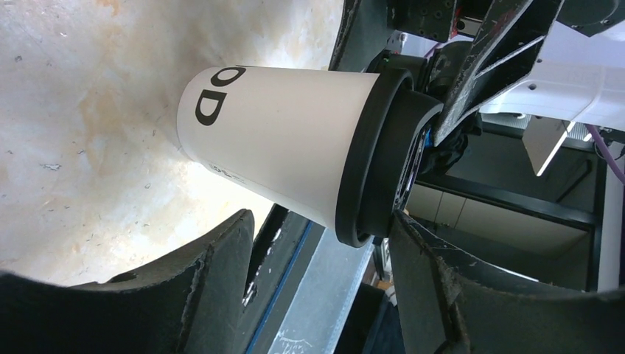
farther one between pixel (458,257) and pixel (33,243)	Pixel (33,243).
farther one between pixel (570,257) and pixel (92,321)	Pixel (570,257).
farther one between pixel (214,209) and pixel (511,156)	Pixel (511,156).
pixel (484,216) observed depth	4057 millimetres.
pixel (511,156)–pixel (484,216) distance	834 millimetres.
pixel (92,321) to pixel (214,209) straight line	177 millimetres.
